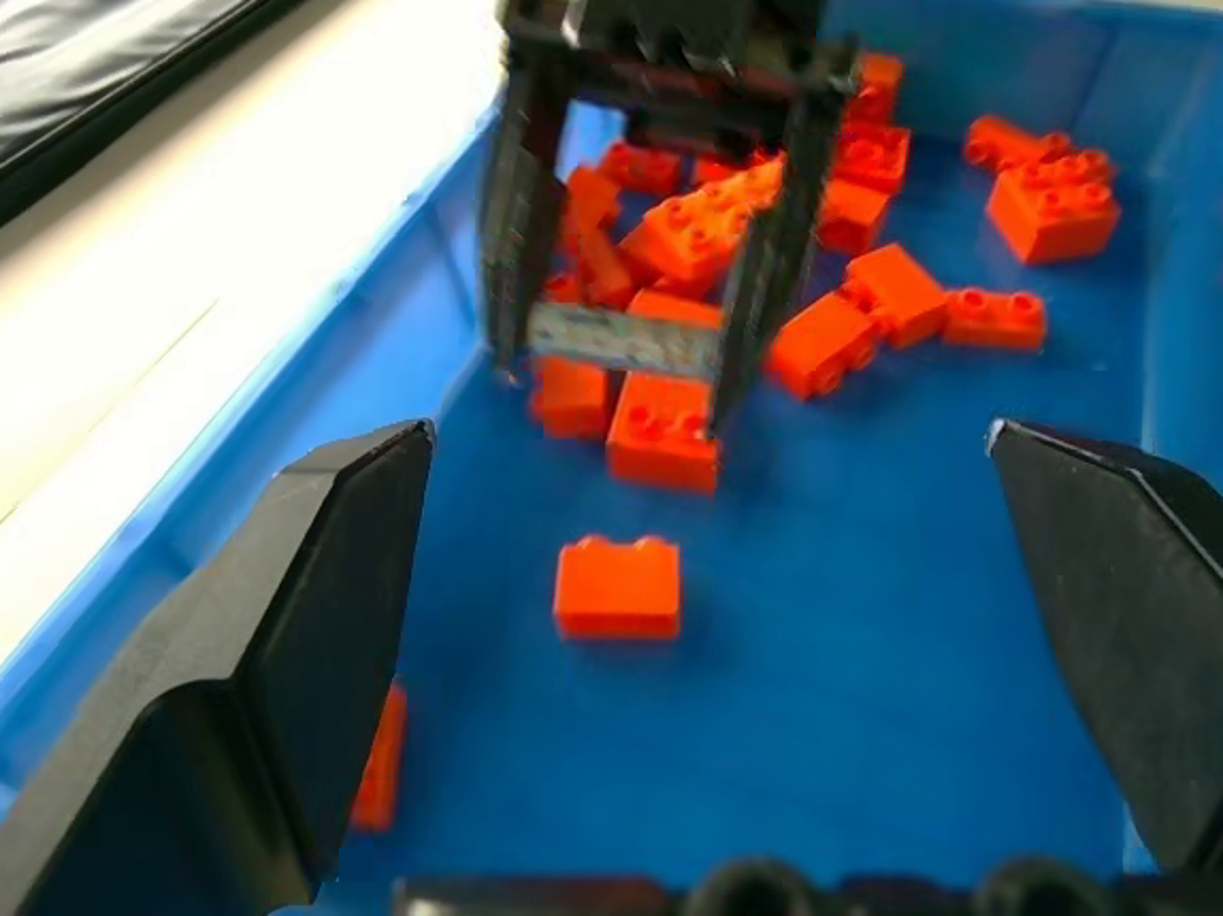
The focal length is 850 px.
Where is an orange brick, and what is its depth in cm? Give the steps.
Position in the image: (618, 591)
Edges: (557, 587), (680, 587)
Span in the image = 680 - 557 = 123 px
Actual span: about 3.0 cm
Distance from the camera = focal length * actual span / span in the image = 850 * 3.0 / 123 = 20.7 cm
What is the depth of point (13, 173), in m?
0.321
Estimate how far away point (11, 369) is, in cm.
27.6
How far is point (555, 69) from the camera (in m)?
0.178
